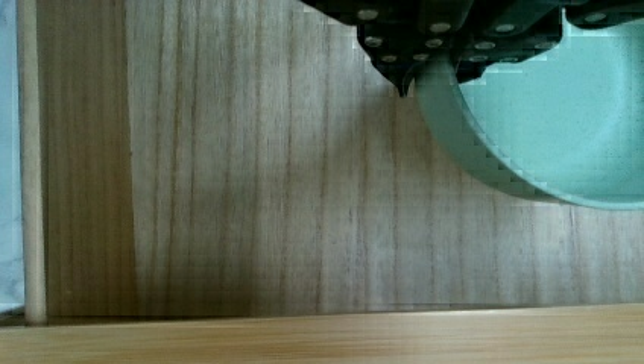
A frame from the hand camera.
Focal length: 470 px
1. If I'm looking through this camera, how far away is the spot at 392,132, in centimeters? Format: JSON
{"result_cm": 27.3}
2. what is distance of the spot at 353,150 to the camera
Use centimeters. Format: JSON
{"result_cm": 27.3}
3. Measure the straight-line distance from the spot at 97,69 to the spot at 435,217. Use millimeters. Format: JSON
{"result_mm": 198}
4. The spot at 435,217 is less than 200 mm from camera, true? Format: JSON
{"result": false}
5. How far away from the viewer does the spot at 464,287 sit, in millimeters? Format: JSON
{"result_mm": 266}
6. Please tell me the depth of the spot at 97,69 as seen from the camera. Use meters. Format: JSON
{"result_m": 0.242}
